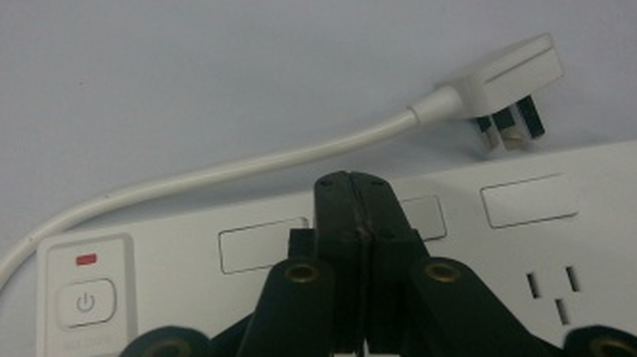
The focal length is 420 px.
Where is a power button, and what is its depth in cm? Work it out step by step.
Position in the image: (85, 298)
Edge pixels: (59, 308), (114, 298)
Size in the image = √((114 − 59)² + (308 − 298)²) = 56 px
True size ≈ 1.8 cm
Depth = focal length × true size ÷ size in the image = 420 × 1.8 ÷ 56 = 13.5 cm
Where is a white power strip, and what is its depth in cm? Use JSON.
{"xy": [563, 223], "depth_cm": 13.3}
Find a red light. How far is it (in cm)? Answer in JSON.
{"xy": [85, 260], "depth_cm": 13.5}
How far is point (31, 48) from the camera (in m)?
0.189
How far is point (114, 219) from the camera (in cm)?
16.3
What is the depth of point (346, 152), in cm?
15.2
